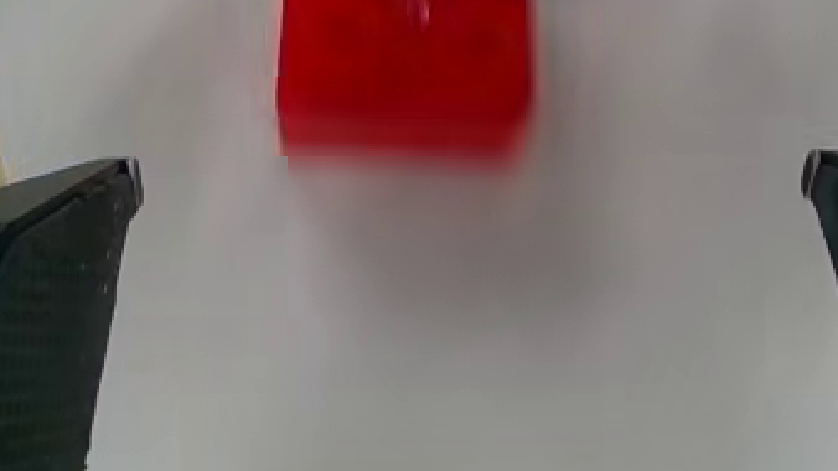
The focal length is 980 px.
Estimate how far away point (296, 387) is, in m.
0.132
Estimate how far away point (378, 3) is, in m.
0.132
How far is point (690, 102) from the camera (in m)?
0.152
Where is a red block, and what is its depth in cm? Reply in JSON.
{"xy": [405, 11], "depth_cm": 13.2}
